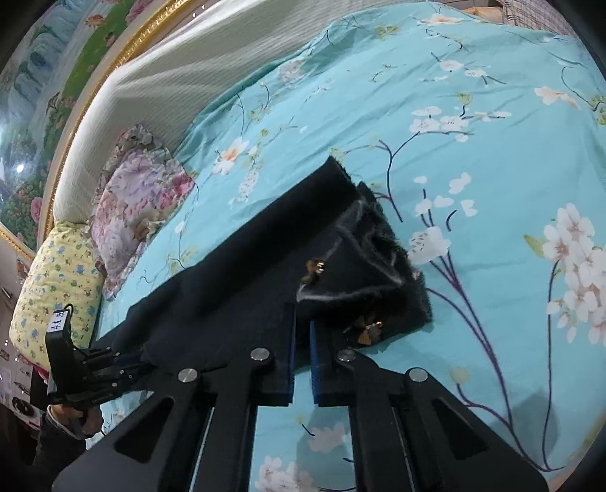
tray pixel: No tray visible.
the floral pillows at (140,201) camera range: 45.4 centimetres.
